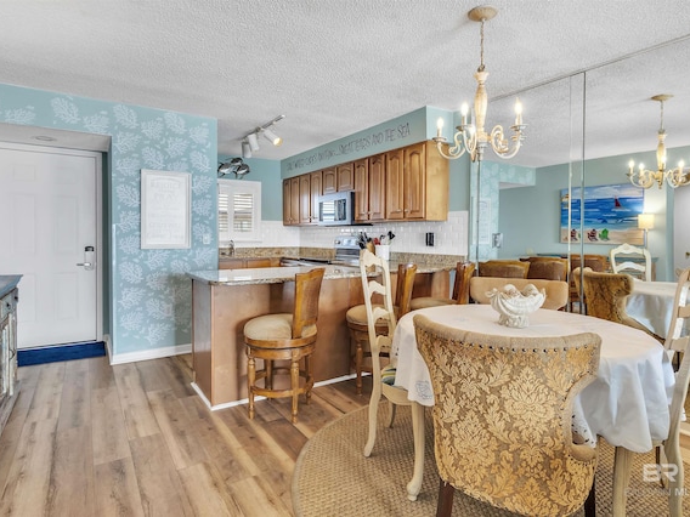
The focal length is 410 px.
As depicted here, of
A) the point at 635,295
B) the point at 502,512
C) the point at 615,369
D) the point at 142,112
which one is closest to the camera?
the point at 615,369

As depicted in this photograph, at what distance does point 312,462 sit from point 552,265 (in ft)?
8.76

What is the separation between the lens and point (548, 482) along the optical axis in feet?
3.91

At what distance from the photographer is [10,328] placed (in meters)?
2.76

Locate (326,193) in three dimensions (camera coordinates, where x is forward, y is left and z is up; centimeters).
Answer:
(573, 27, 91)

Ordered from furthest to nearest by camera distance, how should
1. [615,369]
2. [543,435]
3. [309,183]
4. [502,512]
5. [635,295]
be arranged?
[309,183] > [635,295] > [502,512] > [615,369] > [543,435]

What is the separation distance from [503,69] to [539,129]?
809 millimetres

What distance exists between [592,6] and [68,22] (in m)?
3.02

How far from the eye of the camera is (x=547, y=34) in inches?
104

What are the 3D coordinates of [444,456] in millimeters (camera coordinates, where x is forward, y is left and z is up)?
(1352, -324, -651)

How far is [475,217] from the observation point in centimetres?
418

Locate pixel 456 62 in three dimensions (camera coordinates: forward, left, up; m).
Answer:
(3.03, -0.82, 1.44)

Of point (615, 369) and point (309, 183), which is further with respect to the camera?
point (309, 183)

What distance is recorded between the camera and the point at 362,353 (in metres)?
3.36

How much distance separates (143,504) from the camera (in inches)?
70.7

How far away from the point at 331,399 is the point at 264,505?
49.4 inches

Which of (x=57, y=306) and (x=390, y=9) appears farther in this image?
(x=57, y=306)

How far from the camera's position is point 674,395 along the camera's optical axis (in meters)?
1.63

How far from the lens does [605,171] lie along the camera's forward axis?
10.8ft

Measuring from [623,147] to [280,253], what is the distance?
197 inches

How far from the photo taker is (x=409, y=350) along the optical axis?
5.78 feet

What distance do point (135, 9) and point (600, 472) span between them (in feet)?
11.4

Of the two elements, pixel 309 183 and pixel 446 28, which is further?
pixel 309 183
